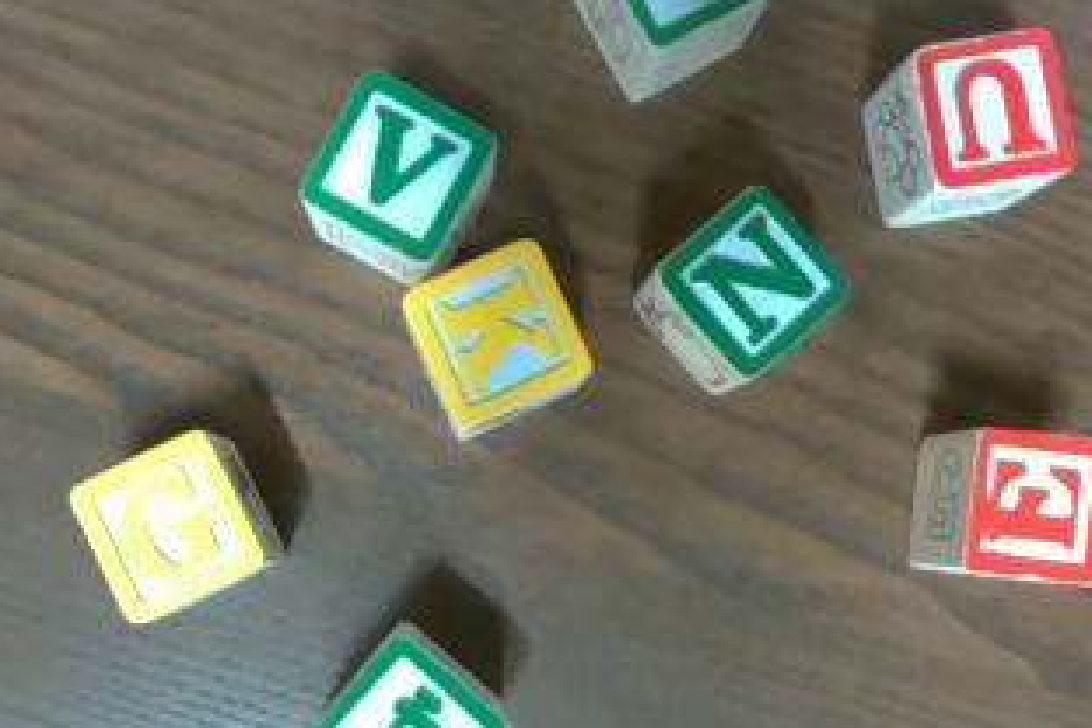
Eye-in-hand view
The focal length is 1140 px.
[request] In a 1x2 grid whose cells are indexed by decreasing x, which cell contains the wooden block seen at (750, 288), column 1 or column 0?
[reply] column 0
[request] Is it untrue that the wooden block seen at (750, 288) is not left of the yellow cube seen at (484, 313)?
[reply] no
